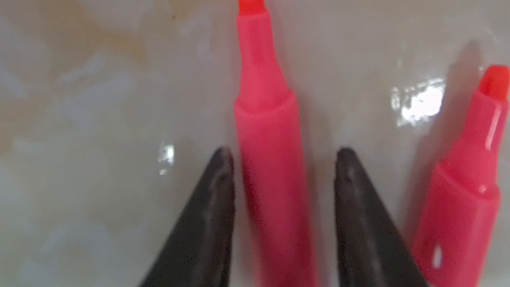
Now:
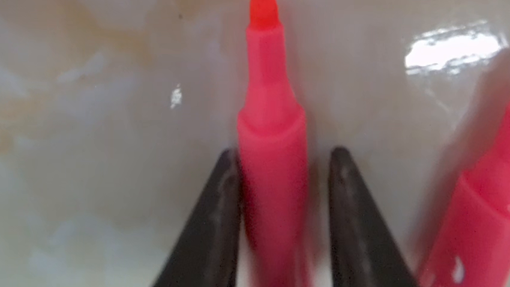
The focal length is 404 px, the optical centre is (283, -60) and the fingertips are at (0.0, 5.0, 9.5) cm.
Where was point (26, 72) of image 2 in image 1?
[28, 75]
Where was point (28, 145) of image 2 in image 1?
[26, 147]
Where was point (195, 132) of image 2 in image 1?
[187, 130]
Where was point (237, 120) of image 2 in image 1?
[230, 110]
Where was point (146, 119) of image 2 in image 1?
[139, 118]
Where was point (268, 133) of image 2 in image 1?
[262, 109]
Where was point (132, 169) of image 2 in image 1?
[125, 169]
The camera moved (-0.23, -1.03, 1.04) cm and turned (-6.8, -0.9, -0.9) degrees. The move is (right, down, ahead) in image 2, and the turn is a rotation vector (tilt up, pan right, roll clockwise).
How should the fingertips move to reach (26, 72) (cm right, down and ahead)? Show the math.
Same point in image 1: (28, 75)
Lens distortion: small
With the camera's turn undone = (28, 75) rotated by (6.8, 0.9, 0.9) degrees = (43, 19)
Disparity in y = 19 − 72 = -53 px
Pixels from centre = 19 − (-60) = 79 px
Depth = (focal length × move down − pixels from centre × move ahead) / disparity = (404 × (-1.03) − 79 × 1.04) / (-53) = (-416.12 − 82.16) / (-53) = -498.28 / (-53) = 9.4 cm
Right of the camera ≈ -6.0 cm
Down from the camera ≈ 2.9 cm
Offset = (right, down, depth) − fingertips = (-6.0, 2.9, 9.4) − (0.0, 5.0, 9.5) = (-6.0, -2.1, -0.1) cm
If I closed now, would that point be between the fingertips? no
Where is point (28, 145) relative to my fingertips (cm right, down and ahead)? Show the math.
Same point in image 1: (26, 147)
Lens distortion: small
With the camera's turn undone = (26, 147) rotated by (6.8, 0.9, 0.9) degrees = (45, 84)
Disparity in y = 84 − 145 = -61 px
Pixels from centre = 84 − (-60) = 144 px
Depth = (focal length × move down − pixels from centre × move ahead) / disparity = (404 × (-1.03) − 144 × 1.04) / (-61) = (-416.12 − 149.76) / (-61) = -565.88 / (-61) = 9.3 cm
Right of the camera ≈ -5.9 cm
Down from the camera ≈ 4.4 cm
Offset = (right, down, depth) − fingertips = (-5.9, 4.4, 9.3) − (0.0, 5.0, 9.5) = (-5.9, -0.6, -0.2) cm
If I closed now, would that point be between the fingertips? no
